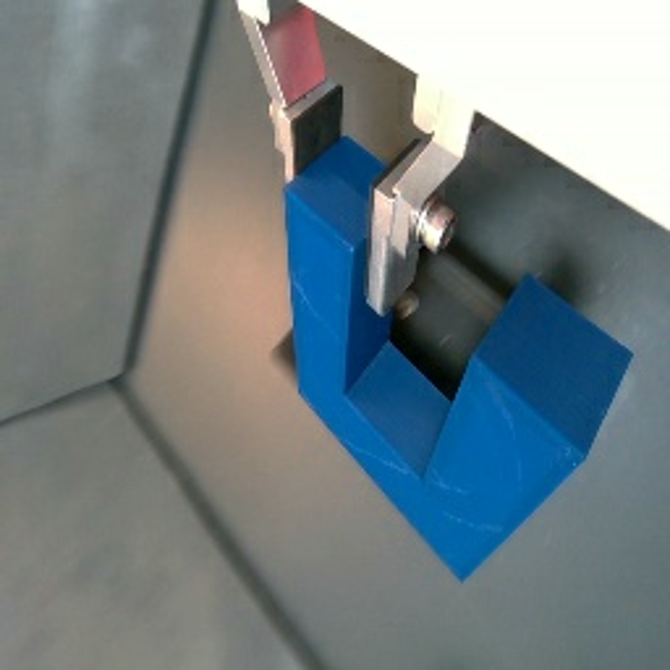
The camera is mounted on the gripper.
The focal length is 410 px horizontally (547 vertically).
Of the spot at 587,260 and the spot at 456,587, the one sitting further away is the spot at 456,587.
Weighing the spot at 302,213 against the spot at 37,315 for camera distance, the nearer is the spot at 302,213.
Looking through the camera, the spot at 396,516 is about 239 mm away.
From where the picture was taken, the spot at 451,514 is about 153 mm away.
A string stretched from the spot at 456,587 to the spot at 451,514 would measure 92 mm.
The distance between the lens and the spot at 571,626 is 196 mm.
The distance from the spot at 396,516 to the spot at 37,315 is 301 mm.
